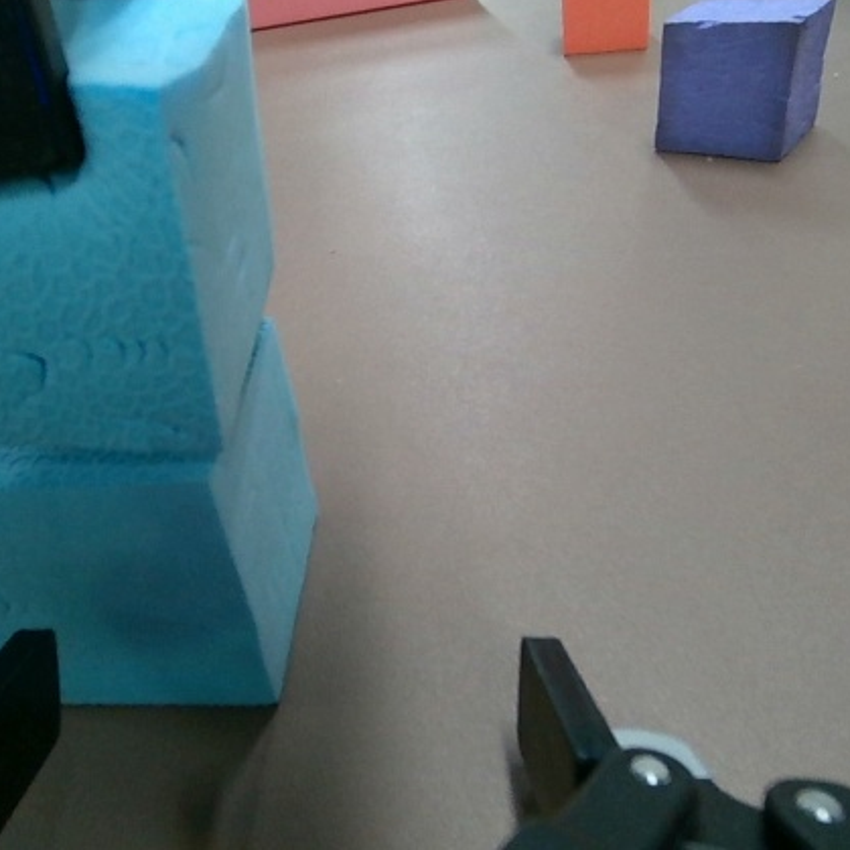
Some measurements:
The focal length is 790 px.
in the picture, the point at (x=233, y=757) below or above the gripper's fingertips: Below.
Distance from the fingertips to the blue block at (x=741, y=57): 32.9 centimetres.
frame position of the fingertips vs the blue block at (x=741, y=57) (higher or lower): Lower.
